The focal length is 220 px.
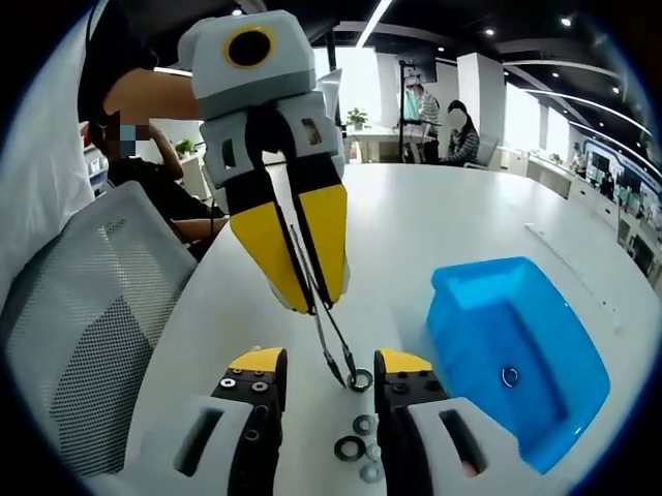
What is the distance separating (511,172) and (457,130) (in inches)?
53.25

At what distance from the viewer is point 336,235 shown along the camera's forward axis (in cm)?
8.6

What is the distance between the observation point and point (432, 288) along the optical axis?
0.670ft

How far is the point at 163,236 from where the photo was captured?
0.223 m

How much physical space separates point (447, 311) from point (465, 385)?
5.5cm

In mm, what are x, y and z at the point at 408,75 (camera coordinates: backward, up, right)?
(-1320, 1502, 642)

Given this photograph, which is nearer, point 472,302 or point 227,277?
point 472,302

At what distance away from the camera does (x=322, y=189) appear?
90 mm

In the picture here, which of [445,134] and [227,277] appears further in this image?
[445,134]

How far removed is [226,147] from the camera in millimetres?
100

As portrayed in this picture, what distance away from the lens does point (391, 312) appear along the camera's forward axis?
186 millimetres

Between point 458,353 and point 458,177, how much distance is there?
60.4cm

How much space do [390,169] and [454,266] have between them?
52.5 centimetres

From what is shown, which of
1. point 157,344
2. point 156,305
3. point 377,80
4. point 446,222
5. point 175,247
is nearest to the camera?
point 157,344

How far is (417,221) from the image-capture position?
32.3 cm

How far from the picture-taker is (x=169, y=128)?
2679mm

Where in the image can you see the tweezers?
[322, 330]

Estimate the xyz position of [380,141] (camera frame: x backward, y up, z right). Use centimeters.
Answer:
(-193.0, 110.6, 47.3)
